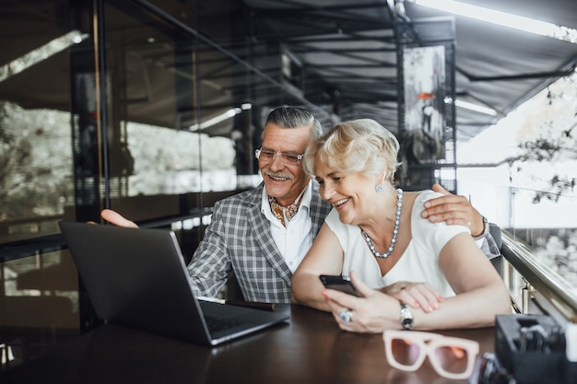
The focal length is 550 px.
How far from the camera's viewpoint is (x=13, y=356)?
2766 mm

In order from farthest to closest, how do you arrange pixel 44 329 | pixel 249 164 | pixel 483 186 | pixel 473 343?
pixel 249 164 > pixel 483 186 > pixel 44 329 > pixel 473 343

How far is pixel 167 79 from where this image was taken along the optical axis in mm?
4656

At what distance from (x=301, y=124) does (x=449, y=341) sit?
140cm

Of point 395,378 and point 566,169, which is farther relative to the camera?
point 566,169

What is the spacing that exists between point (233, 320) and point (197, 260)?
788 millimetres

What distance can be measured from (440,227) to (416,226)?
109 millimetres

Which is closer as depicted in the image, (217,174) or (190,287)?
(190,287)

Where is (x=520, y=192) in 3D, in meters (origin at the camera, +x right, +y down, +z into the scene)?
(1.55, 0.01, 3.64)

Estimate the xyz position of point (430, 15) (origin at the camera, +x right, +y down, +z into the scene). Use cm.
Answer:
(196, -243, 750)

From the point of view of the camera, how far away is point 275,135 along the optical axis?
90.8 inches

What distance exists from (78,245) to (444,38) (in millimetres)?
6158

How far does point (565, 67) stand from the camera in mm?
7000

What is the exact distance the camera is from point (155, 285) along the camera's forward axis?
1.25 meters

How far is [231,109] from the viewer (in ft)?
20.6

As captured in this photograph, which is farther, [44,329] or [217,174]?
[217,174]

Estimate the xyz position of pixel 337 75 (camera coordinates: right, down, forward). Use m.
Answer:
(1.00, -2.36, 11.08)

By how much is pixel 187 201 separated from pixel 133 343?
366cm

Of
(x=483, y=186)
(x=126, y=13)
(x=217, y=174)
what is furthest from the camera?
(x=217, y=174)

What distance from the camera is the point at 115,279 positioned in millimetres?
1375

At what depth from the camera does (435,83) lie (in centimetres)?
662

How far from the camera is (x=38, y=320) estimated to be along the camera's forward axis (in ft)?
9.85

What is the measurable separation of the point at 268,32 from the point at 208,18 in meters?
1.71
